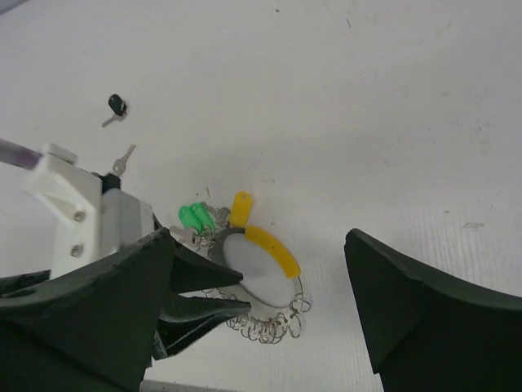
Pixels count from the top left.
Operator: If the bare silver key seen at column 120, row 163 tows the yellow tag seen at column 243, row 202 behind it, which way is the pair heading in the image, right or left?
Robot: left
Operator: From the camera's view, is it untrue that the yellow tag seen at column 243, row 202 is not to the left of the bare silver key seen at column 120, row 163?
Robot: no
